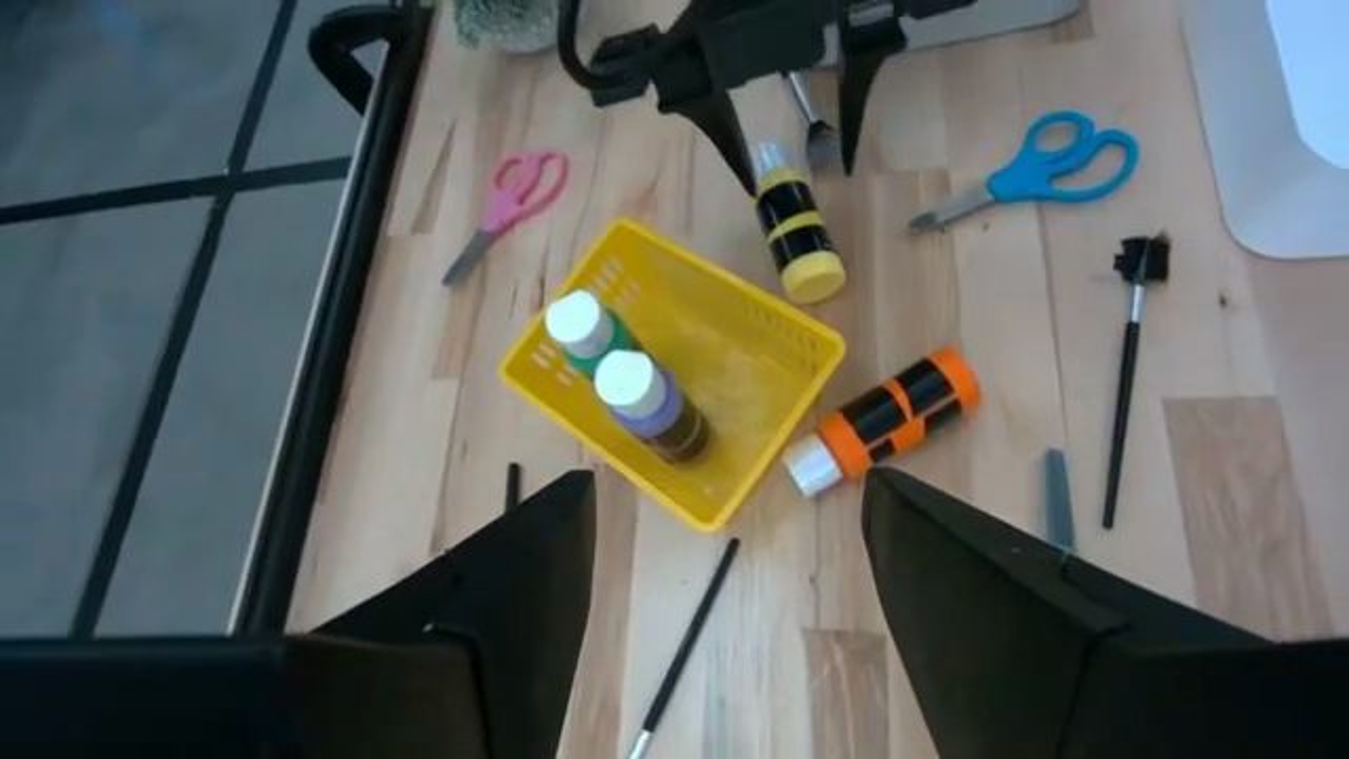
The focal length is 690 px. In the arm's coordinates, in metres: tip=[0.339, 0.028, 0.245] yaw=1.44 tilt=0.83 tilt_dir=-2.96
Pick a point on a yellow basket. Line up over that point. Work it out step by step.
Yellow basket: pixel (751, 357)
Going straight down, the gripper lands at: (869, 634)
Error right in the picture ≈ -0.048 m
Error up in the picture ≈ 0.150 m
Picture right, in the arm's axes = (cos(yaw), sin(yaw)) = (cos(1.44), sin(1.44)) = (0.130, 0.991)
Picture up, in the arm's axes = (-sin(yaw), cos(yaw)) = (-0.991, 0.130)
Move = error right × picture right + error up × picture up = -0.048 × (0.130, 0.991) + 0.150 × (-0.991, 0.130) = (-0.155, -0.028) m
Target = tip + move = (0.339, 0.028) + (-0.155, -0.028) = (0.184, 0.000) m
Distance to move = √((-0.155)² + (-0.028)²) = 0.158 m
Lined up already (within 0.02 m)? 0.158 ≥ 0.02, so no
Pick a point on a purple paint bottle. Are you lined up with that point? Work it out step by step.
Purple paint bottle: pixel (643, 399)
Going straight down, the gripper lands at: (869, 634)
Error right in the picture ≈ -0.075 m
Error up in the picture ≈ 0.089 m
Picture right, in the arm's axes = (cos(yaw), sin(yaw)) = (cos(1.44), sin(1.44)) = (0.130, 0.991)
Picture up, in the arm's axes = (-sin(yaw), cos(yaw)) = (-0.991, 0.130)
Move = error right × picture right + error up × picture up = -0.075 × (0.130, 0.991) + 0.089 × (-0.991, 0.130) = (-0.098, -0.063) m
Target = tip + move = (0.339, 0.028) + (-0.098, -0.063) = (0.241, -0.035) m
Distance to move = √((-0.098)² + (-0.063)²) = 0.117 m
Lined up (within 0.02 m)? 0.117 ≥ 0.02, so no
